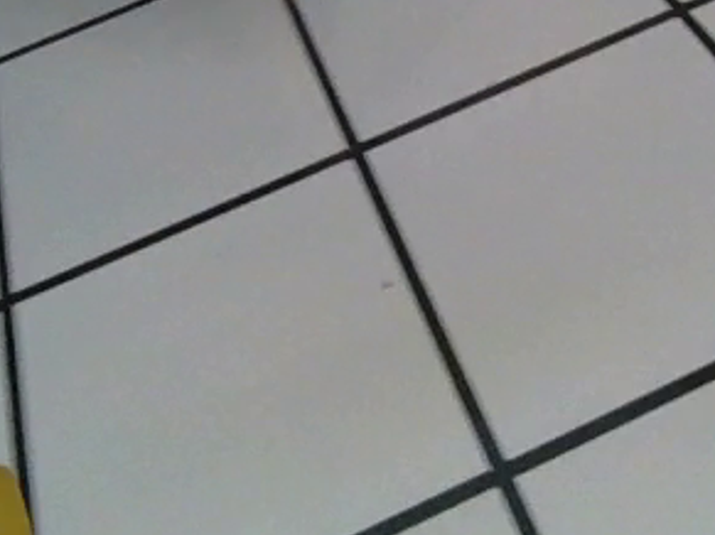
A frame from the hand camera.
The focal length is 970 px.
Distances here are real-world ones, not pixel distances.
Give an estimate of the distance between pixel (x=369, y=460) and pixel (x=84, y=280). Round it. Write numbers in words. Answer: Four inches
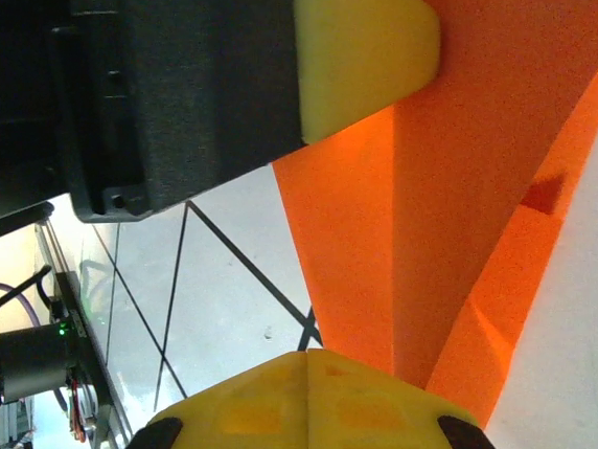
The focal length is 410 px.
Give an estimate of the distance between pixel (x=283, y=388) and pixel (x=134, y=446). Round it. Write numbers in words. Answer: One inch
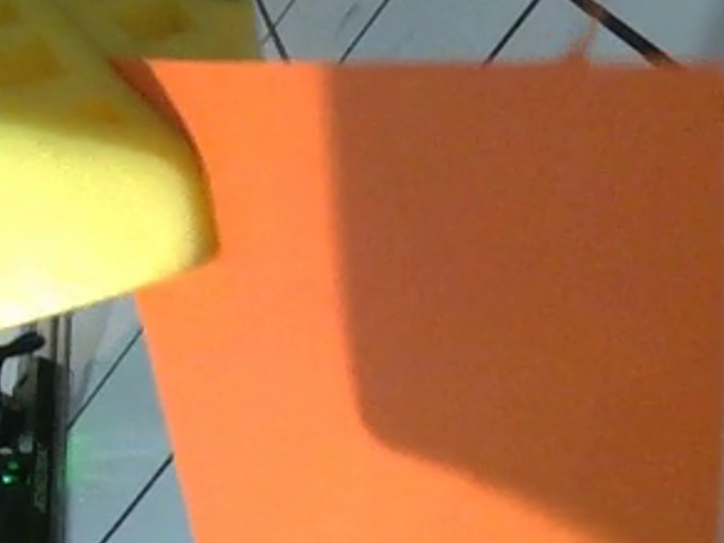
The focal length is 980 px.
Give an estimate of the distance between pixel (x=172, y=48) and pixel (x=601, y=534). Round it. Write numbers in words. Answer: Three inches
